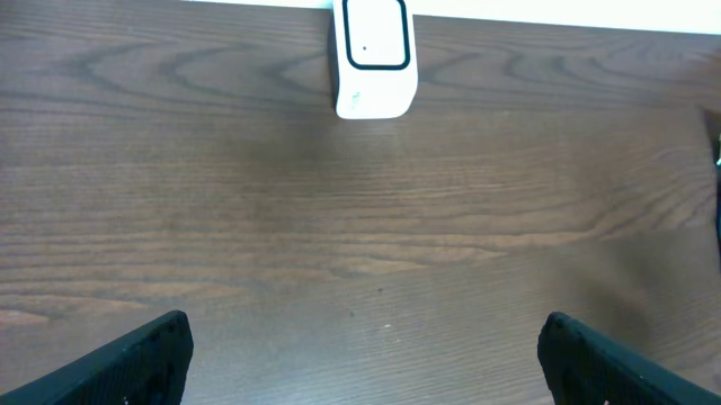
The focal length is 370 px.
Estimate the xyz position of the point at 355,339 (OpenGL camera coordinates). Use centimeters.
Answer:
(-0.8, -13.3, -35.6)

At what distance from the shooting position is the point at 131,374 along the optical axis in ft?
0.24

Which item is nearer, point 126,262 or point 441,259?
point 126,262

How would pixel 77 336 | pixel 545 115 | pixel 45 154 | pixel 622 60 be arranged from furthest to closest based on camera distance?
pixel 622 60
pixel 545 115
pixel 45 154
pixel 77 336

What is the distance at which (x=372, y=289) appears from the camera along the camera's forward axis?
1.231 feet

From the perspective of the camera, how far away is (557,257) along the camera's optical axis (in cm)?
44.1

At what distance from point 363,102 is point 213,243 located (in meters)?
0.22

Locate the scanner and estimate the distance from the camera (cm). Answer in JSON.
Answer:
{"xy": [373, 56], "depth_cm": 38.5}

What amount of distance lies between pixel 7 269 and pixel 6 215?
4.9 centimetres

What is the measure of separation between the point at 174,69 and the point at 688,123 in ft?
2.47

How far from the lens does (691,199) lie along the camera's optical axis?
20.72 inches

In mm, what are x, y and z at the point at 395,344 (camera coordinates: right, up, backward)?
(32, -141, -363)

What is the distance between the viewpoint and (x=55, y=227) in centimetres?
32.5

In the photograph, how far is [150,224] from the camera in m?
0.34

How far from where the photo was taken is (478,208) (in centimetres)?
43.6

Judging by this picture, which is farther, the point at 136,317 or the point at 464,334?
the point at 464,334

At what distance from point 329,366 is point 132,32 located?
0.42 meters

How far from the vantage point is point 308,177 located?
398mm
